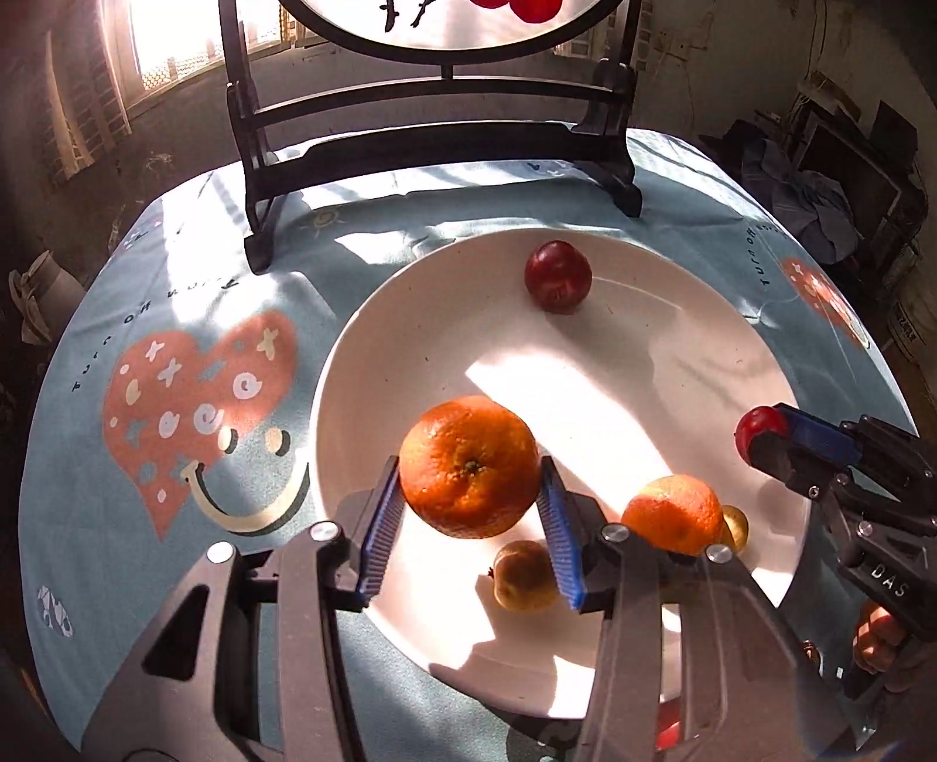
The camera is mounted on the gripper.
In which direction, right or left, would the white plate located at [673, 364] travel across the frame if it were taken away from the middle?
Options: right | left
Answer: right
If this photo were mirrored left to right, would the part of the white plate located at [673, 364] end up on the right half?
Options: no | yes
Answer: no
